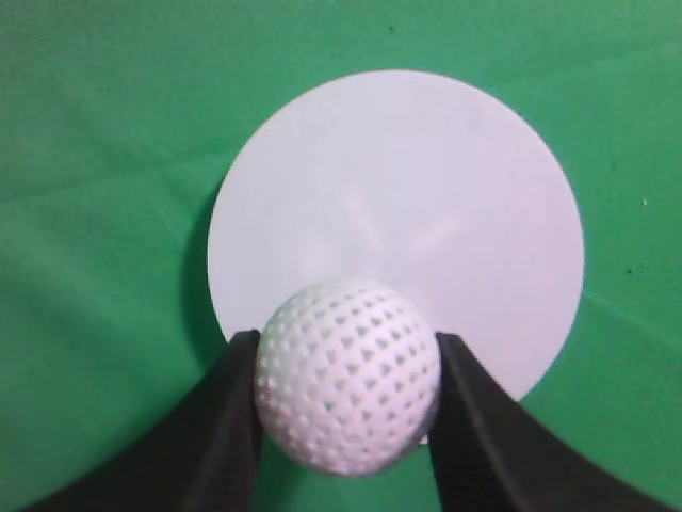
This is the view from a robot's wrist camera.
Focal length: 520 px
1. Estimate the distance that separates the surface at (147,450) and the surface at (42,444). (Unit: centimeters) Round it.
about 17 centimeters
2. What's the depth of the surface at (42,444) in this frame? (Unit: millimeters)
about 211 millimeters
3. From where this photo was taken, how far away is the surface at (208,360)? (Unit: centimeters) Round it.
about 19 centimeters
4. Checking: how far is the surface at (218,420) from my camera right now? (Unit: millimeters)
about 82 millimeters
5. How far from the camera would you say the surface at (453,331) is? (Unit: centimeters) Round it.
about 17 centimeters
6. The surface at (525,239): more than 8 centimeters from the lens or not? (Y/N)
Y
